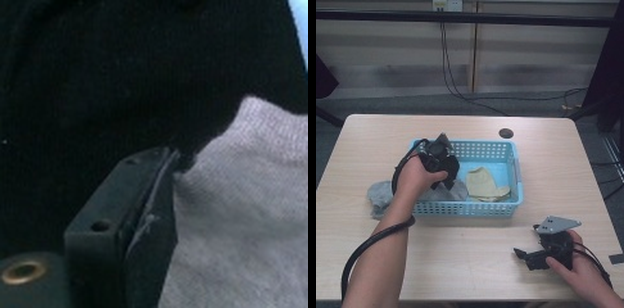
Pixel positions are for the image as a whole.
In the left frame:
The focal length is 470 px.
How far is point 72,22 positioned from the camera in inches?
4.76

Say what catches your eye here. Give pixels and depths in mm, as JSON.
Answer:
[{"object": "black sock", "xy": [59, 63], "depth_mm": 121}, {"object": "grey sock", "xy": [300, 218], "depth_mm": 111}]

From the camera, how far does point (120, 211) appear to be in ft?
0.25

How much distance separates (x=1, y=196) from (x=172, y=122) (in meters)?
0.04

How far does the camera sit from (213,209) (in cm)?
9.9

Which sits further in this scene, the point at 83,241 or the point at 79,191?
the point at 79,191

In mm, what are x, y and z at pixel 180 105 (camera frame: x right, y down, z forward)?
(7, -12, 120)

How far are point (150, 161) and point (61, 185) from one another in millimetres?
21

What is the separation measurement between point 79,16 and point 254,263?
76 mm

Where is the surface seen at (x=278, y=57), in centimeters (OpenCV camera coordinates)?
(3.3, -2.6, 12.1)

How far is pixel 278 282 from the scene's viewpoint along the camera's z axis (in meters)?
0.12

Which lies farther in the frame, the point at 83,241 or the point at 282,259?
the point at 282,259

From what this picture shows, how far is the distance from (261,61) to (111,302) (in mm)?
75

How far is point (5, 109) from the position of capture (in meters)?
0.12

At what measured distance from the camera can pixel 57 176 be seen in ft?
0.36

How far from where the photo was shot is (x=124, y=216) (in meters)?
0.07

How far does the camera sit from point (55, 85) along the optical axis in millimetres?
121
